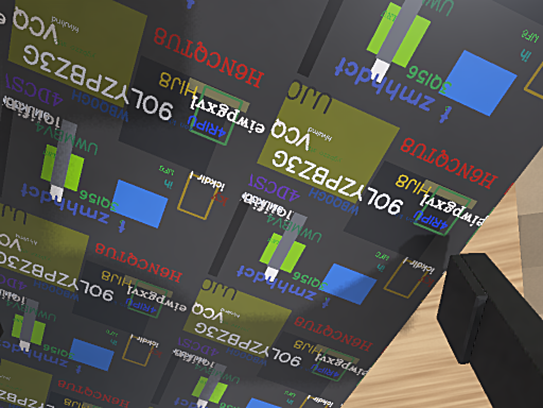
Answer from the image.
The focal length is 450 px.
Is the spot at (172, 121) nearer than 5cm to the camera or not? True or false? false
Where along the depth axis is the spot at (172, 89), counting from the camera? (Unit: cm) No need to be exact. Somewhere near 10cm.
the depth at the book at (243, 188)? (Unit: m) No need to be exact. That's 0.11m.
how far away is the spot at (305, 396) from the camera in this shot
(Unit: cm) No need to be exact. The depth is 14cm.
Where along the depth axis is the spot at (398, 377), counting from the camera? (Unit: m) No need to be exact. The spot at (398, 377) sits about 0.16m away.
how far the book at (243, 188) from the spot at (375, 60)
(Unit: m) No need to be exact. It comes to 0.04m.
